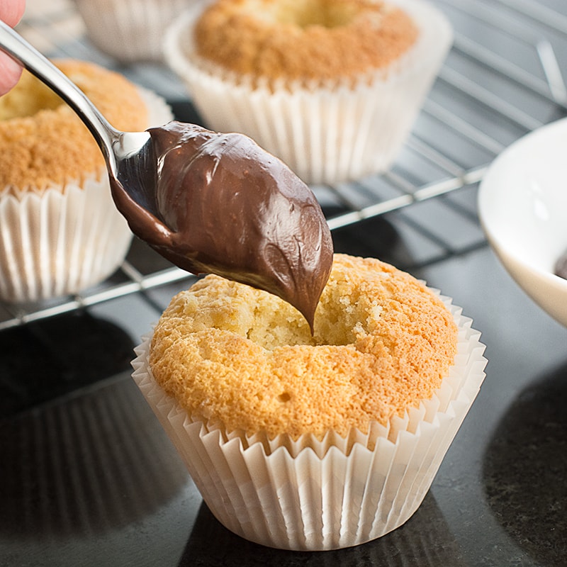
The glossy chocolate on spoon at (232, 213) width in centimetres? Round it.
3 cm
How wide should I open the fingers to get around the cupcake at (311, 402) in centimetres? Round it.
7 cm
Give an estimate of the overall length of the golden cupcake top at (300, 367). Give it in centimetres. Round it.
6 cm
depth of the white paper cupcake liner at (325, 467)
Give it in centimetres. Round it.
27 cm
